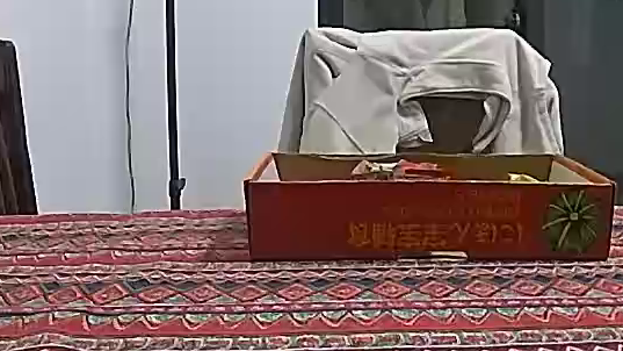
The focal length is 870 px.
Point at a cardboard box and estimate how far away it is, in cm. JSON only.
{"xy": [310, 210], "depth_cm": 74.6}
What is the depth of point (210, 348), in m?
0.537
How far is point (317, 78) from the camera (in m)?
1.592
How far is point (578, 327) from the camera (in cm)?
56.9
